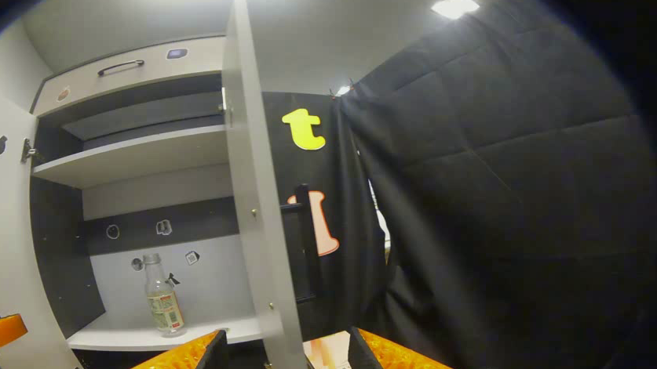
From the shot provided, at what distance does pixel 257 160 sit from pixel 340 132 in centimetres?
117.0

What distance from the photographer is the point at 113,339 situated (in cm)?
30.4

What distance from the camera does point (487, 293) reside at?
0.62 meters

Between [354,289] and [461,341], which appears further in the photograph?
[354,289]

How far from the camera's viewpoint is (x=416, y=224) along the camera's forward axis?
3.023 feet

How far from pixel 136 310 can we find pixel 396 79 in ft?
4.57

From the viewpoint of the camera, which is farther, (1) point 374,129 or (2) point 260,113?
(1) point 374,129

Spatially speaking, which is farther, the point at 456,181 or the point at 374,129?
the point at 374,129

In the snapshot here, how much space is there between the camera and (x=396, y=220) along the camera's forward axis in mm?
1016

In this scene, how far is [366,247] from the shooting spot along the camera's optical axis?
1081mm

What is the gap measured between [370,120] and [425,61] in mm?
441

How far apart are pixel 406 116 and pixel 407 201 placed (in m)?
0.39

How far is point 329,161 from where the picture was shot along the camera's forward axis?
1207 millimetres

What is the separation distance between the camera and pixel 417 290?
2.889ft

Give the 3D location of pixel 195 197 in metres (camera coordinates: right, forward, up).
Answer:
(-0.402, 0.680, -0.035)

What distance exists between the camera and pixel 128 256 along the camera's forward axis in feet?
1.80

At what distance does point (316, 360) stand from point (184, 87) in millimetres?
872

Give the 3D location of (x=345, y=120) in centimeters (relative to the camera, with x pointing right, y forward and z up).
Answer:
(10.3, 133.7, 40.3)

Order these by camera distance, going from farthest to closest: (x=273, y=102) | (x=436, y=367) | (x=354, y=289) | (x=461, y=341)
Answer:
(x=273, y=102) → (x=354, y=289) → (x=461, y=341) → (x=436, y=367)

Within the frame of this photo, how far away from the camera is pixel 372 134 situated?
115.1cm

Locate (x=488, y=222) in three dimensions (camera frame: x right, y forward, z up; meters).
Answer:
(0.496, 0.645, -0.103)

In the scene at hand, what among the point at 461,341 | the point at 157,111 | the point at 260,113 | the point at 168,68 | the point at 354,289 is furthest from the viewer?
the point at 354,289

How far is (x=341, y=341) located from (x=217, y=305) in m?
0.41
